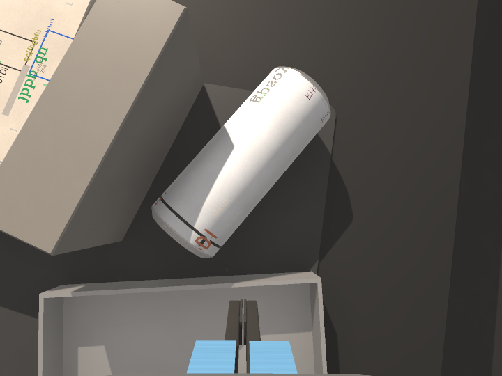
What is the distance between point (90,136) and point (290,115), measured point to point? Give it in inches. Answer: 4.4 inches.
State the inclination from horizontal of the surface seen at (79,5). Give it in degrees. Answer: 0 degrees.
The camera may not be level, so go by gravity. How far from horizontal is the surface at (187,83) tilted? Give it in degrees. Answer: 90 degrees.
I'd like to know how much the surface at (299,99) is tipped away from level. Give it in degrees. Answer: 8 degrees.
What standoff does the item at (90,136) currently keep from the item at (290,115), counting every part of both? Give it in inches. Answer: 0.6 inches.
